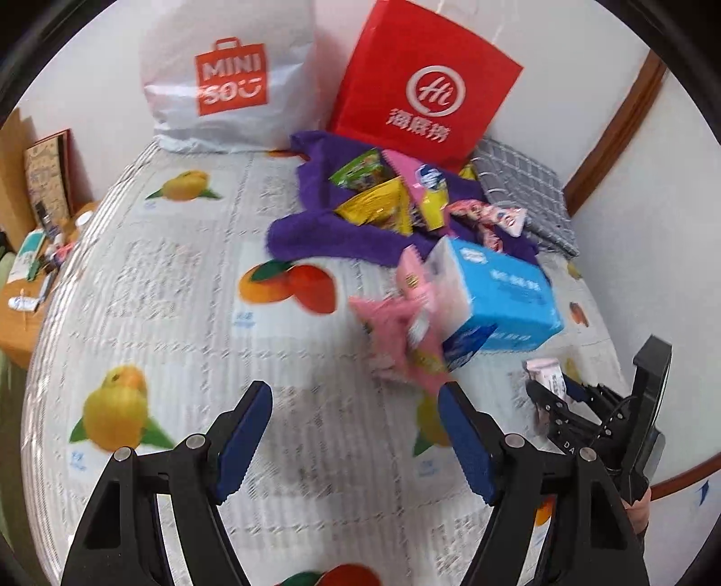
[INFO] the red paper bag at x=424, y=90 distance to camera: 28.2 centimetres.
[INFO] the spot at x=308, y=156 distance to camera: 33.2 centimetres.
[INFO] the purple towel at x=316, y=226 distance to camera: 22.4 centimetres.
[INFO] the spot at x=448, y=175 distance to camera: 39.5 centimetres.
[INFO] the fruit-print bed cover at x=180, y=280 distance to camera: 19.0 centimetres.
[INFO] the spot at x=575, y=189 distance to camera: 55.1 centimetres.
